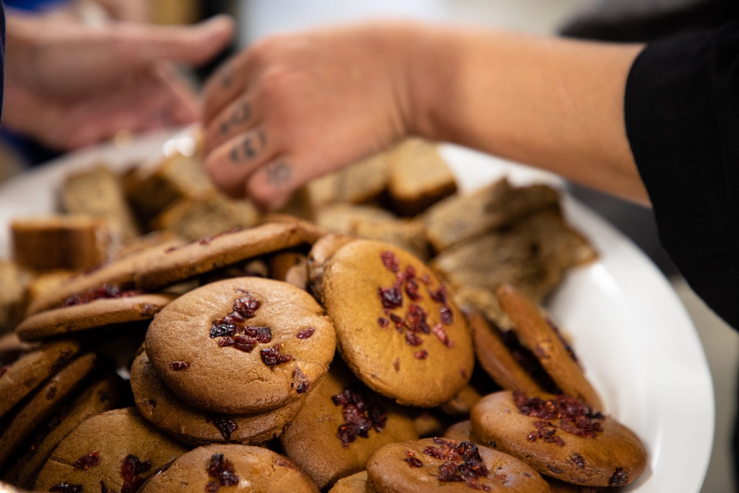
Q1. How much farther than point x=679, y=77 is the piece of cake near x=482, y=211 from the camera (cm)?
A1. The piece of cake near x=482, y=211 sits 11.2 centimeters further back.

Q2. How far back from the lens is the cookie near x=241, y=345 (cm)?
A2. I'd say 25.8 centimeters.

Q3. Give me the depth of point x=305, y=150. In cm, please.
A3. Somewhere near 37.5 centimeters.

